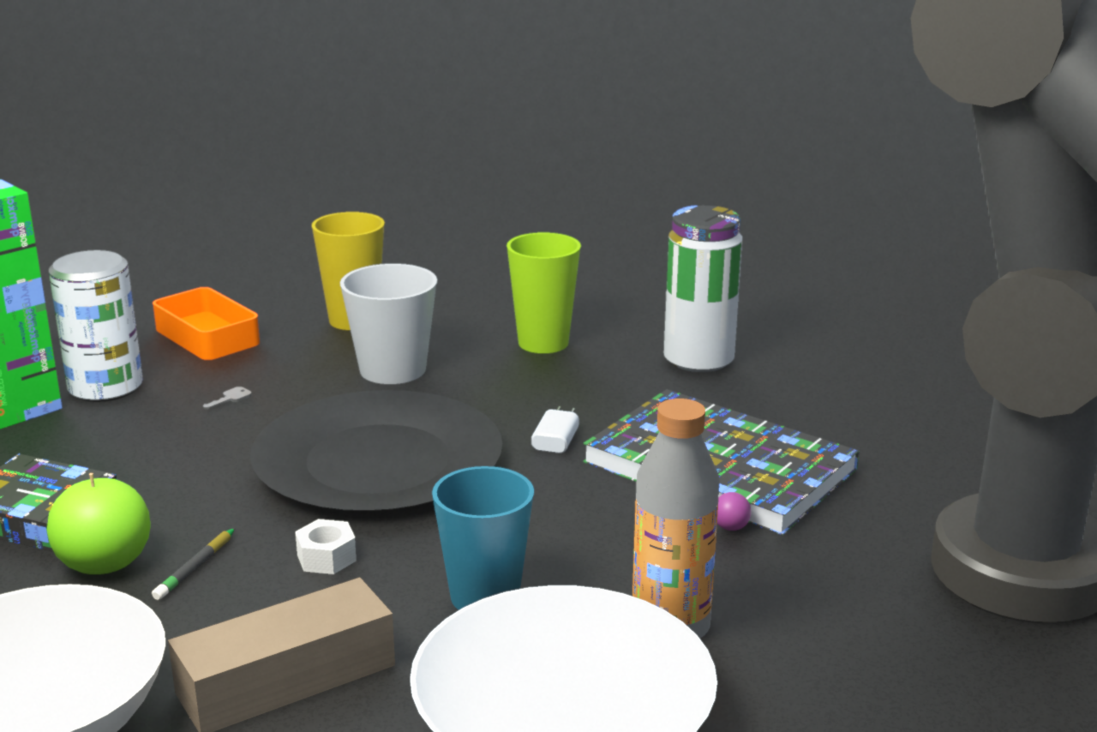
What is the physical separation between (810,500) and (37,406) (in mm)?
665

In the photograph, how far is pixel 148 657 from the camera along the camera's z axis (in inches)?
33.90

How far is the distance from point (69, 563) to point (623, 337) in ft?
1.96

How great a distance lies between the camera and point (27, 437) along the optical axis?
118.6 cm

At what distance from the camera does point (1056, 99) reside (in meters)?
0.82

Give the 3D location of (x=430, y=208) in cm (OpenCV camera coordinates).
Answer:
(-14.6, -19.5, 173.1)

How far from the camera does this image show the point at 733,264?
4.157ft

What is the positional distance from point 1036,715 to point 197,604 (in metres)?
0.56

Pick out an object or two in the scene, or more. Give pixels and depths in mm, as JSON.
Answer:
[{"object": "key", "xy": [230, 396], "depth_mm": 1251}, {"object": "pen", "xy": [192, 565], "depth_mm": 999}]

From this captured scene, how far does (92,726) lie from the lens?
2.561ft

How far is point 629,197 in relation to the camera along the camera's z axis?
1.77 metres

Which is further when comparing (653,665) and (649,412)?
(649,412)

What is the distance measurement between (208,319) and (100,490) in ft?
1.48

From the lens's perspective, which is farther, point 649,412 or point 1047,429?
point 649,412

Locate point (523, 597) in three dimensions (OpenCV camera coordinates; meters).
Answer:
(-0.017, 0.152, 0.918)

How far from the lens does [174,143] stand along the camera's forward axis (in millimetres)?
1983

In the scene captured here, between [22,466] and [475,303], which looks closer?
[22,466]

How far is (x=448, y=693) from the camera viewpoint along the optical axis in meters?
0.86
